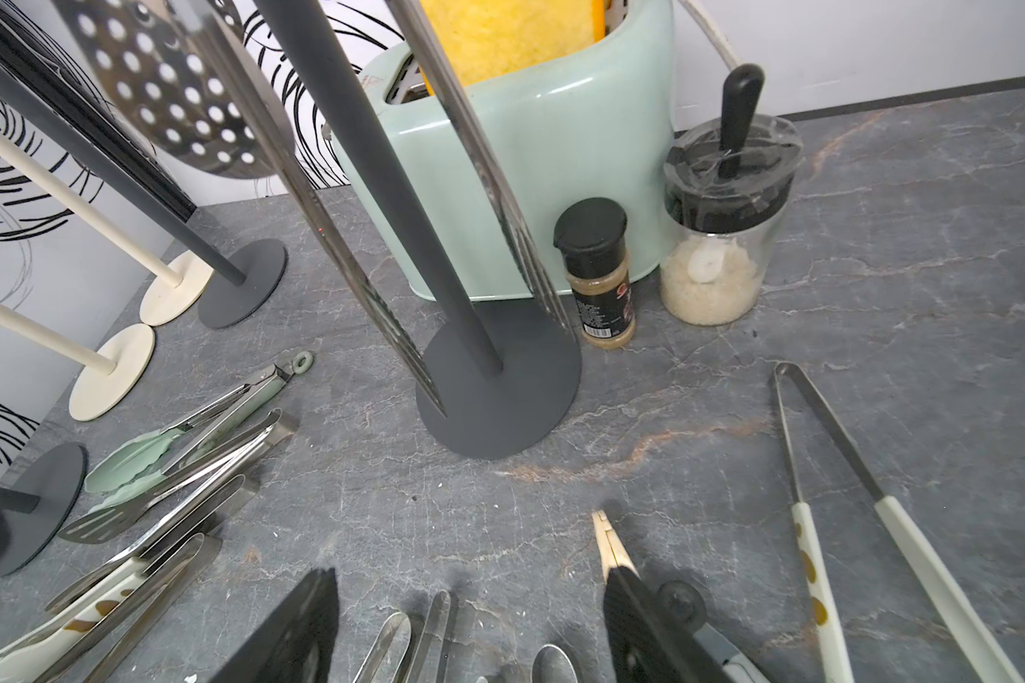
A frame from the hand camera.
Q1. Please work out how wide the spice jar seen at [590, 226] is. No need to be exact.
A1. 37 mm

Q2. Distance of the spice jar seen at [590, 226] from the lens? No need to be exact.
A2. 230 mm

